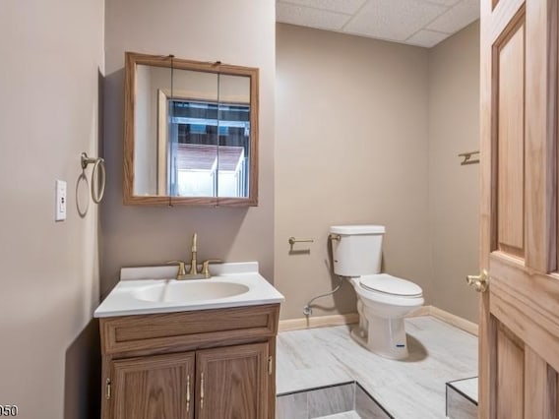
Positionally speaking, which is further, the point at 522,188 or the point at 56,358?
the point at 56,358

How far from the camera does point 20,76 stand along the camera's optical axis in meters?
0.74

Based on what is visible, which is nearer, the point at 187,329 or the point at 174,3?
the point at 187,329

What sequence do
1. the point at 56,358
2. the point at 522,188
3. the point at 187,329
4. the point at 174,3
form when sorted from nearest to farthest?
the point at 522,188, the point at 56,358, the point at 187,329, the point at 174,3

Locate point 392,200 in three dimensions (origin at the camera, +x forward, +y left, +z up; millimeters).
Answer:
(2730, -955, 79)

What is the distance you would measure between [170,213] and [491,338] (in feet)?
4.48

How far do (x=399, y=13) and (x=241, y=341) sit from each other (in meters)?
2.41

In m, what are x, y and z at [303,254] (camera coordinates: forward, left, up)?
(2.50, -0.19, -0.35)

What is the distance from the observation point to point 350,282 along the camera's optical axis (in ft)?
7.97

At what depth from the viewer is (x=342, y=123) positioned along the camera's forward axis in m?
2.59

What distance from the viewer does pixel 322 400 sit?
5.57 ft

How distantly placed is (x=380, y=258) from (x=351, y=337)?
0.62 m

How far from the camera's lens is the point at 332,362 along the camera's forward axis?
6.46 ft

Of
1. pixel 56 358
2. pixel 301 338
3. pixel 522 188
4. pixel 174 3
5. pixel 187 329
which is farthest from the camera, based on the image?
pixel 301 338

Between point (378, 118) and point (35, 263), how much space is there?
8.27 ft

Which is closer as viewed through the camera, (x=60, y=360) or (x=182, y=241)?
(x=60, y=360)

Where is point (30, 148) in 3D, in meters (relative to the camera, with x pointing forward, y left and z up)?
(0.80, 0.62, 0.15)

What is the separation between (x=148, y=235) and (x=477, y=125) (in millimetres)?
2360

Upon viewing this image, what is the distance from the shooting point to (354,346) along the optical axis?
87.1 inches

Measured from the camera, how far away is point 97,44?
140 centimetres

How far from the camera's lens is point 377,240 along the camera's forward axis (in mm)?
2443

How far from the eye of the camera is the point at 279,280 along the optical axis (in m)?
2.45

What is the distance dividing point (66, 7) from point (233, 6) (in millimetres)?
880
